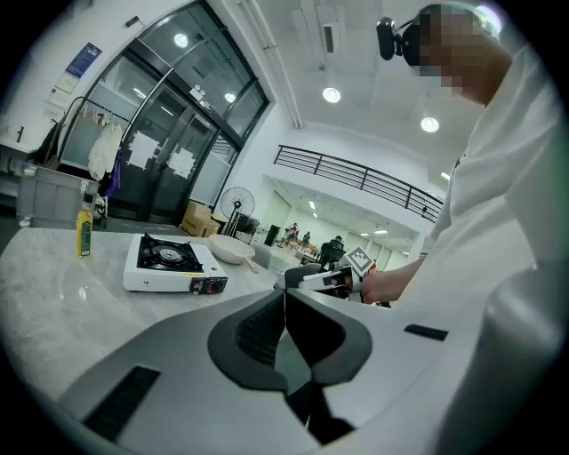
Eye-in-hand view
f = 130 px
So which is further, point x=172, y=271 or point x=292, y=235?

point x=292, y=235

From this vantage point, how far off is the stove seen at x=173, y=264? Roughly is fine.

about 0.3 m

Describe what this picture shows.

A fisheye view past dark gripper jaws shows a table with a portable stove, a bottle and a pale pan, with a person in white at the right holding a gripper device in a large, bright room.

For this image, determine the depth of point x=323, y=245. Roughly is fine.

about 2.7 m

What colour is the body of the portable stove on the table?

The body of the portable stove is white.

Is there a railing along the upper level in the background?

Yes, a dark railing runs along the upper level.

